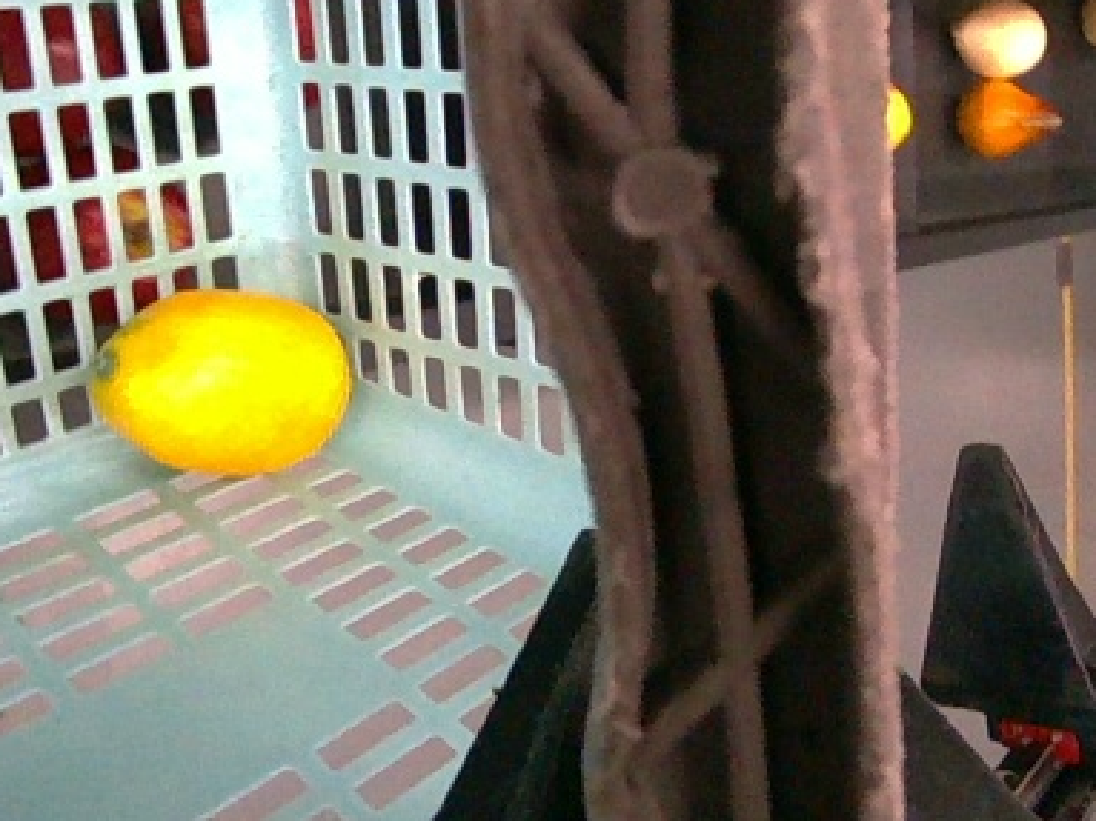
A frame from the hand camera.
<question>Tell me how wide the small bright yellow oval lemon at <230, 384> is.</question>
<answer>The small bright yellow oval lemon at <230, 384>: about 5.2 cm.</answer>
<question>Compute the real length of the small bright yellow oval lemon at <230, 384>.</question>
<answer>My estimate is 7.4 cm.</answer>
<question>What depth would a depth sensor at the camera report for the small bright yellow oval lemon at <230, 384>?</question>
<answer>32.8 cm, roughly.</answer>
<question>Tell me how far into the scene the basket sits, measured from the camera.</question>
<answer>Looks like 31.8 cm.</answer>
